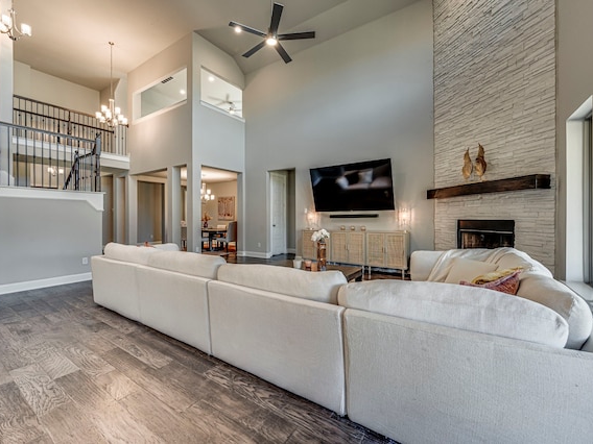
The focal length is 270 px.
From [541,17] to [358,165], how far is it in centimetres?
322

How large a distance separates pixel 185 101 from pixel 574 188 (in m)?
7.06

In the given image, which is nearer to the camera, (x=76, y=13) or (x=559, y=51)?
(x=559, y=51)

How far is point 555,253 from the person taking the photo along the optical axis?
3228 mm

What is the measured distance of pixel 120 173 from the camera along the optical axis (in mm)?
8135

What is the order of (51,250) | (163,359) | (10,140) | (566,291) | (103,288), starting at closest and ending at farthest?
(566,291)
(163,359)
(103,288)
(51,250)
(10,140)

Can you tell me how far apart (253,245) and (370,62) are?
5.26 m

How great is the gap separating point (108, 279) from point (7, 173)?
13.7 feet

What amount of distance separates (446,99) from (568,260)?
10.5ft

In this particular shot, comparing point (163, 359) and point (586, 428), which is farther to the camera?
point (163, 359)

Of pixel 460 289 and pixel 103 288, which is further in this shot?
pixel 103 288

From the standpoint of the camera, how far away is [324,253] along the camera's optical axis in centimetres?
368

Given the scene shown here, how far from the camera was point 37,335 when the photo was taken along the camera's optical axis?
8.22 feet

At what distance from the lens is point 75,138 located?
187 inches

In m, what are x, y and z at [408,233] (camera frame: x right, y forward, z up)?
(2.21, 5.45, -0.24)

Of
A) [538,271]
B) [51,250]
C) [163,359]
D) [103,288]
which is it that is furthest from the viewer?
[51,250]

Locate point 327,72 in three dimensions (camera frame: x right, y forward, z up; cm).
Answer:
(71, 641, 353)

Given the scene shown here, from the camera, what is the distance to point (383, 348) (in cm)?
130

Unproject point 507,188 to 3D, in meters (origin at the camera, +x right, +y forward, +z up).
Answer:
(2.77, 3.66, 0.44)

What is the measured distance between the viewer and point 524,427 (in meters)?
1.03

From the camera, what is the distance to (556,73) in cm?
319

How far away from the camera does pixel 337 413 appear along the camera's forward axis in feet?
4.97

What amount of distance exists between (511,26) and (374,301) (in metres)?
4.59
